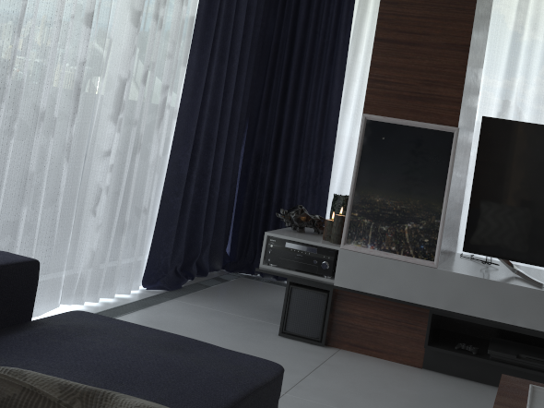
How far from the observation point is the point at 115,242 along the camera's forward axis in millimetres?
4499

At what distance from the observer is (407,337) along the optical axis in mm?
4188

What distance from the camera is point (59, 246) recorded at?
3993 millimetres

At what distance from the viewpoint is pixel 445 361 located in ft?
13.5

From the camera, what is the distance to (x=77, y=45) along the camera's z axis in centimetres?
375

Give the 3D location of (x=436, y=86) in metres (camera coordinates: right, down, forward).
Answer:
(0.84, -0.59, 4.09)

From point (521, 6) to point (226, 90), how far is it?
2.06 m

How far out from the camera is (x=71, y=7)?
3641mm

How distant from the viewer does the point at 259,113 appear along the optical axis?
5.88m

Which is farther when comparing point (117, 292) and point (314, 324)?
point (117, 292)

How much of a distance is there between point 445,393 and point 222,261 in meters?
2.36

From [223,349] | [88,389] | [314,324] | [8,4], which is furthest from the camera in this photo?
[314,324]

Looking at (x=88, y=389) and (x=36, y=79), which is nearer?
(x=88, y=389)

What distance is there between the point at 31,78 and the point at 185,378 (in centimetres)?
172

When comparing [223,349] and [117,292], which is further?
[117,292]

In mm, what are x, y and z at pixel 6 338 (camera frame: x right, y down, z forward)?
(-777, 387, 2492)

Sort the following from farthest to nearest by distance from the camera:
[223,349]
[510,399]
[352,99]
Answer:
[352,99], [223,349], [510,399]

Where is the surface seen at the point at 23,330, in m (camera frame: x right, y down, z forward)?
(-0.76, 0.38, 2.60)

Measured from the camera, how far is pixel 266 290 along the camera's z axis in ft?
18.1

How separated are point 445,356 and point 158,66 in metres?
2.17

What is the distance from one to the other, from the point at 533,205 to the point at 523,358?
2.42 ft

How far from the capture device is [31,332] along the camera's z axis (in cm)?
256

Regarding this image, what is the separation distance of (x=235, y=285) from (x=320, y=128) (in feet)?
4.06
